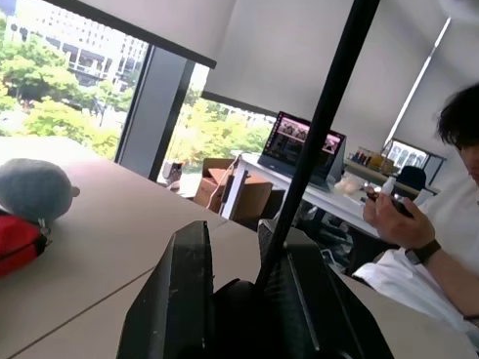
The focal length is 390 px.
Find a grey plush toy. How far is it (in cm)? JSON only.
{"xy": [27, 188], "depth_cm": 38.7}
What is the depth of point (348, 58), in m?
0.061
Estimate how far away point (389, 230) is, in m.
0.894
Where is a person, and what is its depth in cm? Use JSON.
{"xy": [467, 197], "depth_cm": 94.8}
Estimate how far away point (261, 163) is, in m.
1.430
